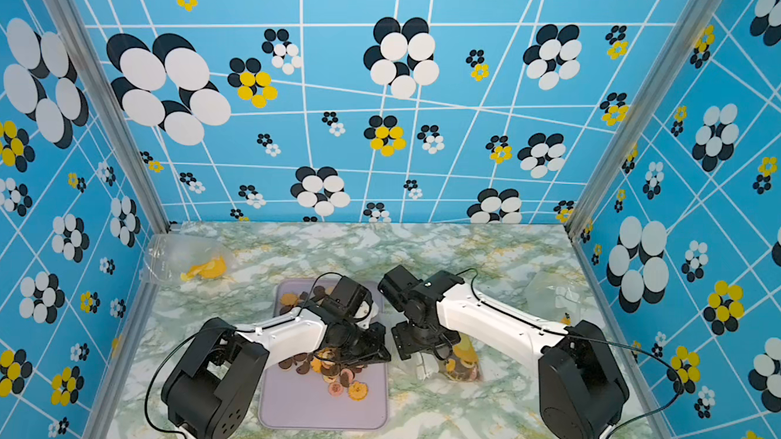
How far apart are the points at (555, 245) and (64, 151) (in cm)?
120.4
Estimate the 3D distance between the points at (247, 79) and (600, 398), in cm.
87.7
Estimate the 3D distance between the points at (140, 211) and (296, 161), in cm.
45.2
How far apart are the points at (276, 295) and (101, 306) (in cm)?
39.4
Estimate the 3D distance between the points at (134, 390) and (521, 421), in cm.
82.1
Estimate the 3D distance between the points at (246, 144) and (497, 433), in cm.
86.6
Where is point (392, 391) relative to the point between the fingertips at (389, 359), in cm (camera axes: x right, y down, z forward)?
0.8, 7.1, 0.3
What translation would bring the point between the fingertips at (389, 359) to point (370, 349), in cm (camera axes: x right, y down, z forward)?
-4.6, -3.8, -8.6
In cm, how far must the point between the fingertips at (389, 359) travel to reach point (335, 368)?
11.9
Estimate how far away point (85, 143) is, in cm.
91.2
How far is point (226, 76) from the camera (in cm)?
93.6
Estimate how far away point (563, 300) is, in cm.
97.7
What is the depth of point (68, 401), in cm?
86.7
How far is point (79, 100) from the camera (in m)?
0.895
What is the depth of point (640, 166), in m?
1.003
